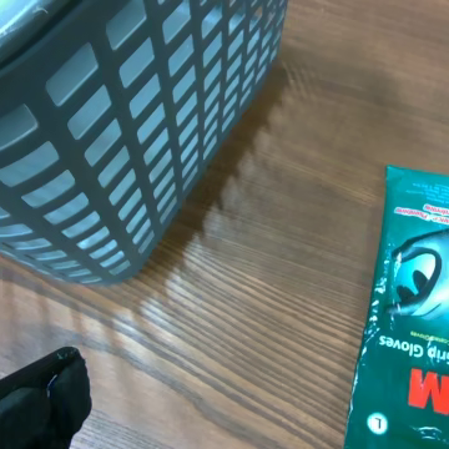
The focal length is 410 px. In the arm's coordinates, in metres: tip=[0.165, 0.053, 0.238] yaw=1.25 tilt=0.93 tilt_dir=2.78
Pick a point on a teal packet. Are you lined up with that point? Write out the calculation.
Teal packet: at (440, 312)
Spot straight below the gripper: (261, 413)
Offset right in the picture ≈ 0.154 m
Offset up in the picture ≈ 0.083 m
Picture right, in the arm's axes = (cos(yaw), sin(yaw)) = (cos(1.25), sin(1.25)) = (0.315, 0.949)
Picture up, in the arm's axes = (-sin(yaw), cos(yaw)) = (-0.949, 0.315)
Move = offset right × picture right + offset up × picture up = 0.154 × (0.315, 0.949) + 0.083 × (-0.949, 0.315) = (-0.030, 0.172) m
Target = tip + move = (0.165, 0.053) + (-0.030, 0.172) = (0.135, 0.225) m
Distance to move = √((-0.030)² + 0.172²) = 0.175 m
Lined up (within 0.02 m)? 0.175 ≥ 0.02, so no
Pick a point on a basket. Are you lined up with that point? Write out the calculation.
Basket: at (50, 147)
Spot straight below the gripper: (261, 413)
Offset right in the picture ≈ -0.096 m
Offset up in the picture ≈ 0.091 m
Picture right, in the arm's axes = (cos(yaw), sin(yaw)) = (cos(1.25), sin(1.25)) = (0.315, 0.949)
Picture up, in the arm's axes = (-sin(yaw), cos(yaw)) = (-0.949, 0.315)
Move = offset right × picture right + offset up × picture up = -0.096 × (0.315, 0.949) + 0.091 × (-0.949, 0.315) = (-0.117, -0.062) m
Target = tip + move = (0.165, 0.053) + (-0.117, -0.062) = (0.048, -0.009) m
Distance to move = √((-0.117)² + (-0.062)²) = 0.132 m
Lined up (within 0.02 m)? 0.132 ≥ 0.02, so no
